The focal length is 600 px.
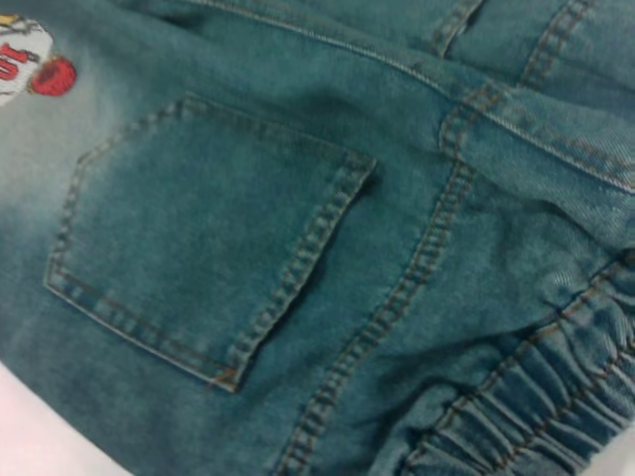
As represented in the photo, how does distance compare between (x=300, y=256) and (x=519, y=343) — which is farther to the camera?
(x=300, y=256)

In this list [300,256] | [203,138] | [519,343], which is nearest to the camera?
[519,343]

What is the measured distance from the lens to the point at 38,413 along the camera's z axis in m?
0.254

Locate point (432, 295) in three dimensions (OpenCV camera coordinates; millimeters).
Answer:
(40, 21, 224)

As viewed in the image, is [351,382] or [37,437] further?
[37,437]

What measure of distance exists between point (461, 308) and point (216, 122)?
143 millimetres

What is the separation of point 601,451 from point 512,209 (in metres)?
0.088

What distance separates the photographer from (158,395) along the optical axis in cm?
24.3

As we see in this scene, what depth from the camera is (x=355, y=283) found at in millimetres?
235

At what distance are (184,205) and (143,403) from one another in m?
0.085

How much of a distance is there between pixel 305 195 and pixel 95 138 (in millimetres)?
118

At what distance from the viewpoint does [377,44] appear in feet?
0.856

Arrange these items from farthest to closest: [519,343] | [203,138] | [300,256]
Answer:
1. [203,138]
2. [300,256]
3. [519,343]

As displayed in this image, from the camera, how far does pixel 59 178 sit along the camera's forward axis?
11.61 inches

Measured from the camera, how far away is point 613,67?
23.0cm

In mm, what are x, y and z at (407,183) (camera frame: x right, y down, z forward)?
(34, -22, 242)

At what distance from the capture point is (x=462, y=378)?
0.212 meters

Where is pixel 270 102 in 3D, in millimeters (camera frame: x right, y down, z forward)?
(-24, -63, 275)

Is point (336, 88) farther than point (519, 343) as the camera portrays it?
Yes

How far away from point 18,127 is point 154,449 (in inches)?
7.37

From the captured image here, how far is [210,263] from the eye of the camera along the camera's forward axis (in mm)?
254

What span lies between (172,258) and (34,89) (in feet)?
0.459

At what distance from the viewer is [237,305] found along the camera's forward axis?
0.800ft
